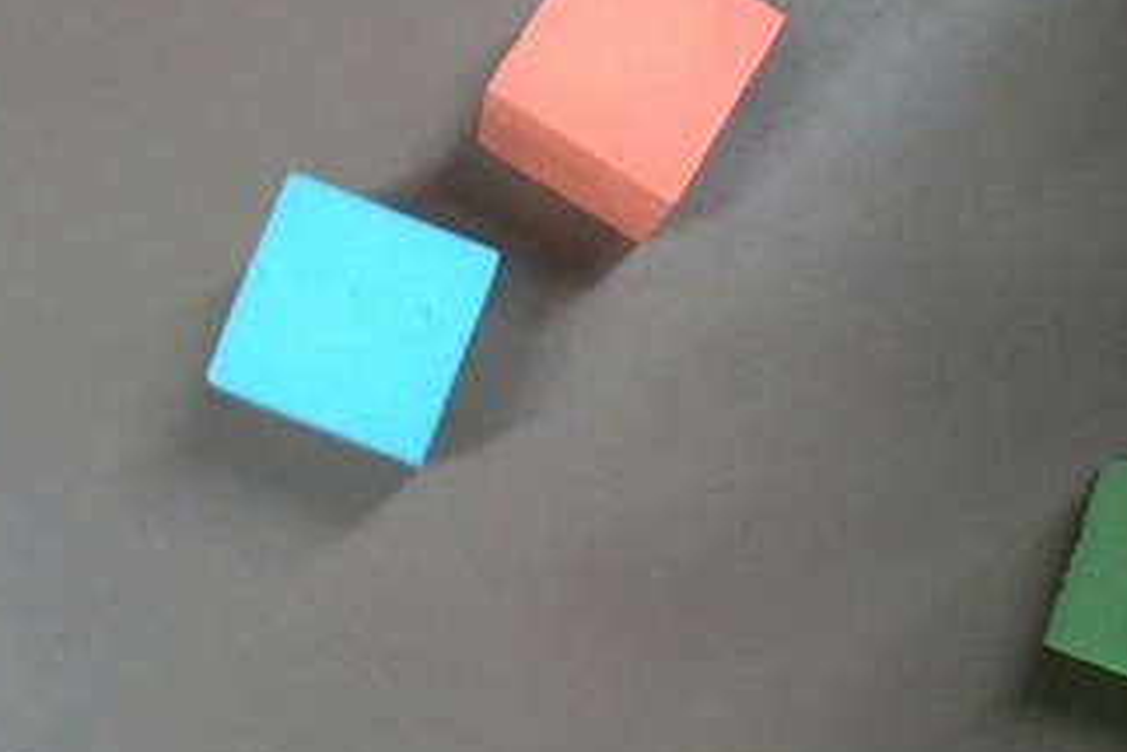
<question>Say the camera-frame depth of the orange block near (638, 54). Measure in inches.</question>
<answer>The camera is 14.5 inches from the orange block near (638, 54).</answer>
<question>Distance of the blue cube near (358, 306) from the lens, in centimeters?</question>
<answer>The blue cube near (358, 306) sits about 35.4 centimeters away.</answer>
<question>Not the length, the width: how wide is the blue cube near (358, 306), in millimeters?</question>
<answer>Maybe 60 millimeters.</answer>
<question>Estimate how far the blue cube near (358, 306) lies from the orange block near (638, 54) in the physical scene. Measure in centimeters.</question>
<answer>10.2 centimeters</answer>
